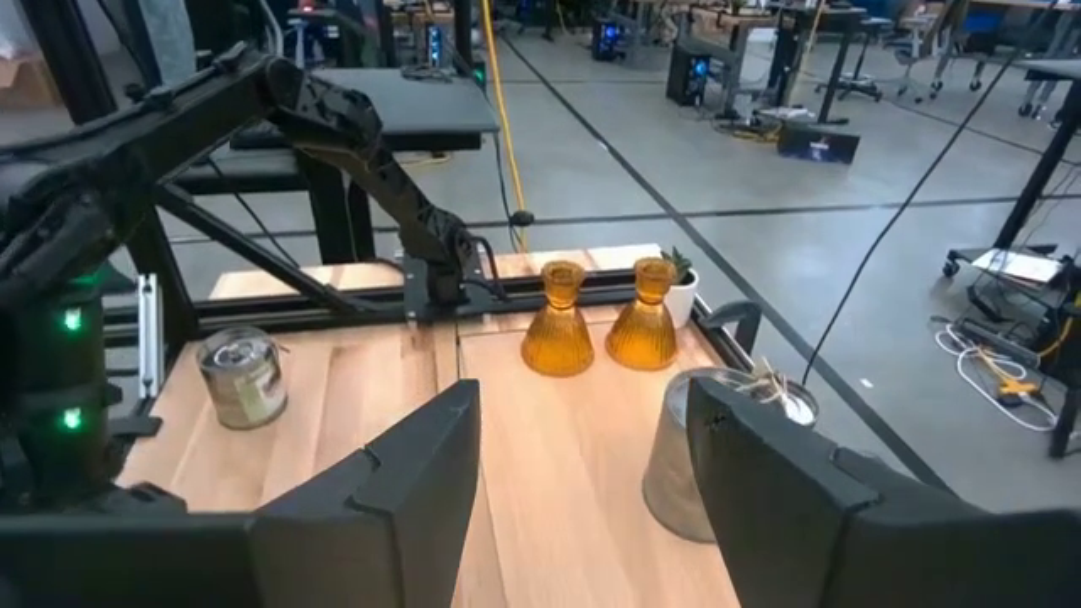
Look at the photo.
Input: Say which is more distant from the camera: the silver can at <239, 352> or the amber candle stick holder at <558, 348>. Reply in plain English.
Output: Comparing the amber candle stick holder at <558, 348> and the silver can at <239, 352>, the more distant object is the silver can.
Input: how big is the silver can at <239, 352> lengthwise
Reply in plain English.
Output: At full length, the silver can at <239, 352> measures close to 113 mm.
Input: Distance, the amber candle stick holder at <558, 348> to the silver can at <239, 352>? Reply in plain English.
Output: A string stretched from the amber candle stick holder at <558, 348> to the silver can at <239, 352> would measure 360 mm.
